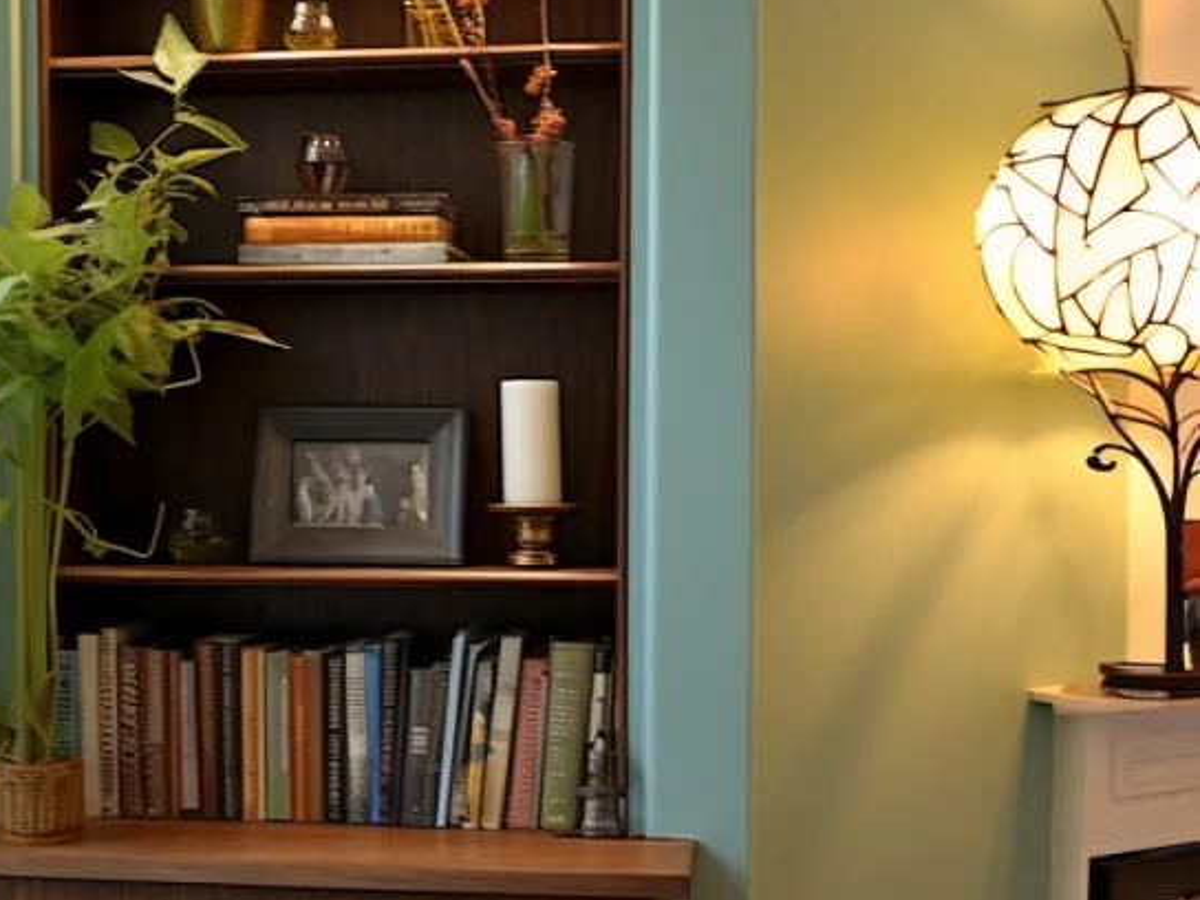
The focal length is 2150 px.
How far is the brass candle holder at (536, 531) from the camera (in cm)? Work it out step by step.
Opposite edges: (487, 506), (575, 506)
True size ≈ 12.0 cm
Apparent size = 575 − 487 = 88 px
Distance from the camera = focal length × true size / apparent size = 2150 × 12.0 / 88 = 293.2 cm
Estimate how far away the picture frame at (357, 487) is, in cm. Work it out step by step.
Opposite edges: (253, 487), (466, 487)
True size ≈ 30.1 cm
Apparent size = 466 − 253 = 213 px
Distance from the camera = focal length × true size / apparent size = 2150 × 30.1 / 213 = 303.8 cm
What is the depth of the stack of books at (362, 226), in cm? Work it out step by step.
Opposite edges: (239, 230), (455, 230)
True size ≈ 28.9 cm
Apparent size = 455 − 239 = 216 px
Distance from the camera = focal length × true size / apparent size = 2150 × 28.9 / 216 = 287.7 cm
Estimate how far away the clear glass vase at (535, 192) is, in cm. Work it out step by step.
Opposite edges: (535, 141), (535, 262)
True size ≈ 16.1 cm
Apparent size = 262 − 141 = 121 px
Distance from the camera = focal length × true size / apparent size = 2150 × 16.1 / 121 = 286.1 cm
